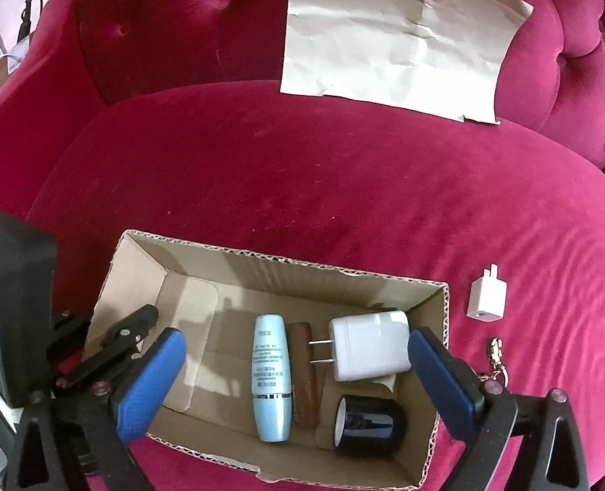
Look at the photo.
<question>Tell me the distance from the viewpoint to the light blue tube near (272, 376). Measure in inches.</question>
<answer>6.1 inches</answer>
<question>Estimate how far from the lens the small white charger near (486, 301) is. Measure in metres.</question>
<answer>0.173 metres</answer>
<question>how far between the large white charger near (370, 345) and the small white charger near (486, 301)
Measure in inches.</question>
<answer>4.1 inches</answer>
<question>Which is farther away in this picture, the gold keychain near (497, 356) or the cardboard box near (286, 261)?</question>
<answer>the gold keychain</answer>
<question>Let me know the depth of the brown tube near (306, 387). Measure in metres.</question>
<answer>0.160 metres</answer>
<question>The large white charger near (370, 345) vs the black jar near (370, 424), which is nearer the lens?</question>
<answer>the black jar</answer>
